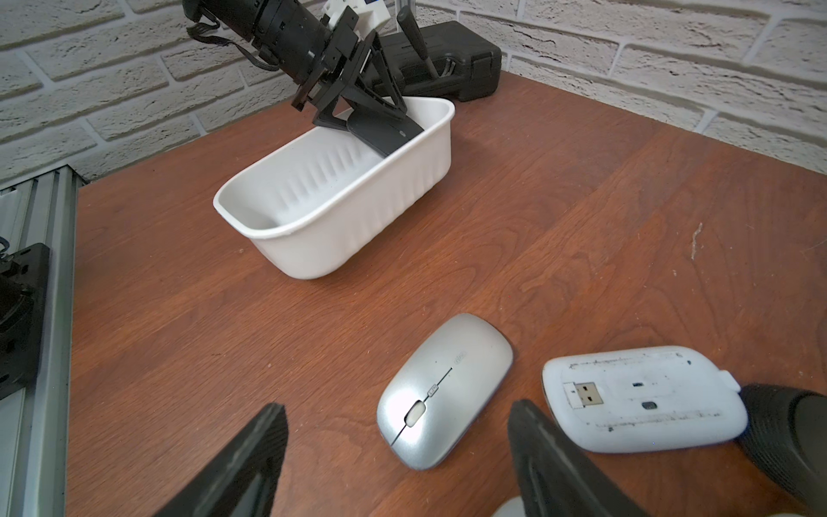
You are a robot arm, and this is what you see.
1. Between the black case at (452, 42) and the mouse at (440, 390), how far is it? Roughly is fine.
Best guess: 51 centimeters.
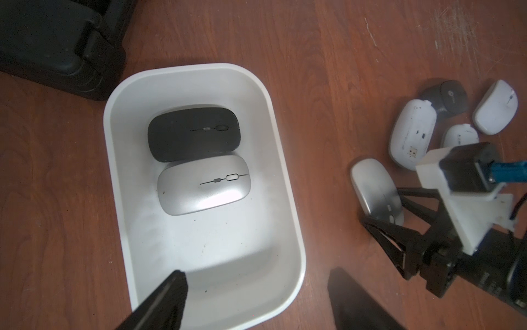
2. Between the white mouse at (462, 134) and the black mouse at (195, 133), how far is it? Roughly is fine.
Best guess: 42 centimeters.
